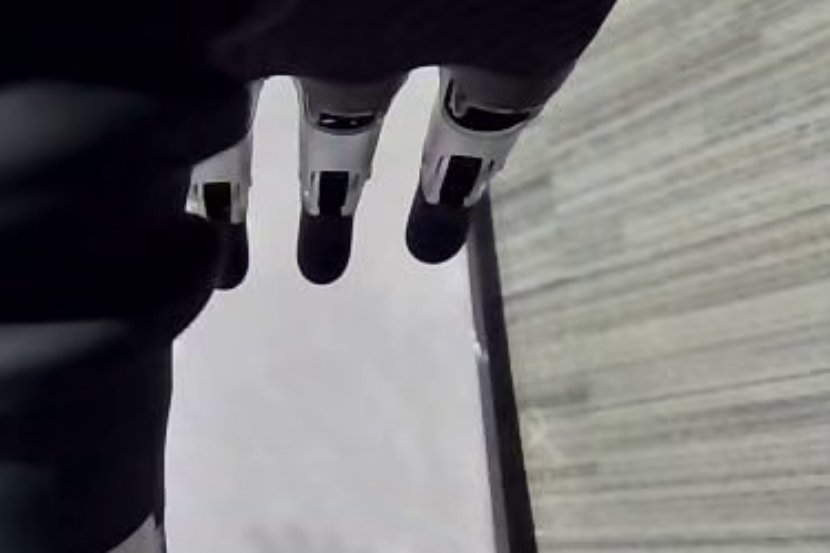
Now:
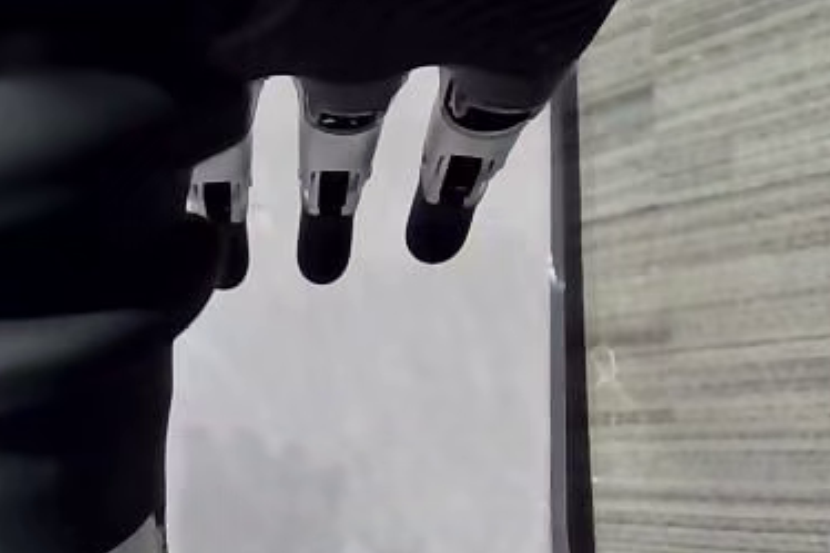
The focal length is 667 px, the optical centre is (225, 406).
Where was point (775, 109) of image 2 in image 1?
[654, 190]
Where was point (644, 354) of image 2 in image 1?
[567, 413]
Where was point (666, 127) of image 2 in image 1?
[565, 209]
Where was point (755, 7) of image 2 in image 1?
[628, 102]
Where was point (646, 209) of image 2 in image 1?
[556, 283]
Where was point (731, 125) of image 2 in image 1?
[618, 205]
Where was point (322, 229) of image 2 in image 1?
on the gripper
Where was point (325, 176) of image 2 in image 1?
on the gripper
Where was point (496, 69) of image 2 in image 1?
on the gripper
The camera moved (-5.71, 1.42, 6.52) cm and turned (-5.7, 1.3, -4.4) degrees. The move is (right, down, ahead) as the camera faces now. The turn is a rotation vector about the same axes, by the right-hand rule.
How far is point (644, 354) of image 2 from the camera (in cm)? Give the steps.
Match in image 1: (567, 413)
Lens distortion: small
With the camera's turn undone = (567, 413) rotated by (5.7, -1.3, 4.4) degrees = (550, 372)
Shift in x = 550 − 644 = -94 px
Pixels from centre = 550 − 225 = 325 px
Depth = (focal length × move right − pixels from centre × move ahead) / shift = (667 × (-5.71) − 325 × 6.52) / (-94) = (-3808.57 − 2119) / (-94) = -5927.57 / (-94) = 63.1 cm
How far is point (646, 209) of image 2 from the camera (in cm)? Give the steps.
Match in image 1: (556, 283)
Lens distortion: small
With the camera's turn undone = (556, 283) rotated by (5.7, -1.3, 4.4) degrees = (555, 241)
Shift in x = 555 − 646 = -91 px
Pixels from centre = 555 − 225 = 330 px
Depth = (focal length × move right − pixels from centre × move ahead) / shift = (667 × (-5.71) − 330 × 6.52) / (-91) = (-3808.57 − 2151.6) / (-91) = -5960.17 / (-91) = 65.5 cm
